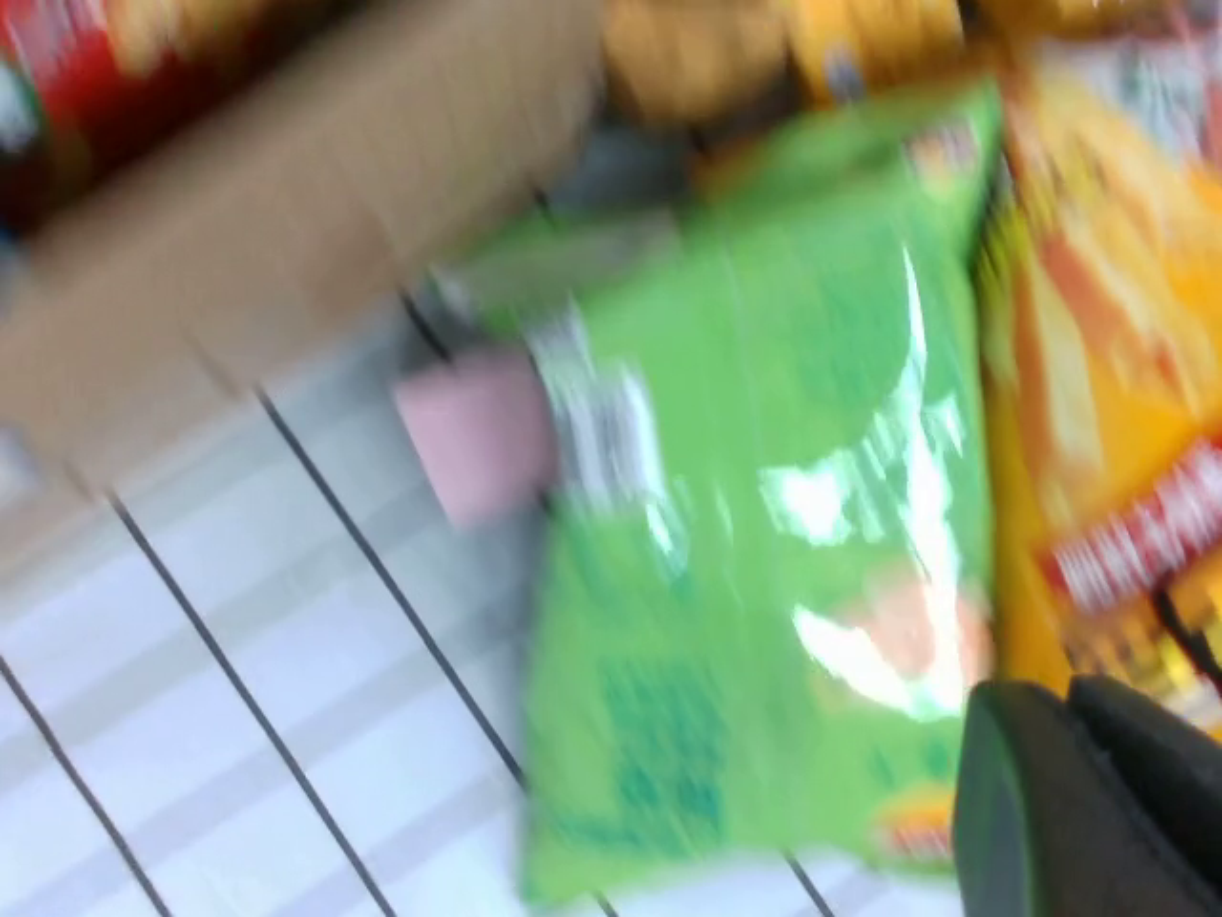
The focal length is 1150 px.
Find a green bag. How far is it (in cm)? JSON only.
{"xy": [760, 639], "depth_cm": 25.8}
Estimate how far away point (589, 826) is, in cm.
28.3
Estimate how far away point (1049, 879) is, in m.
0.077
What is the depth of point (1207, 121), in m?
0.239
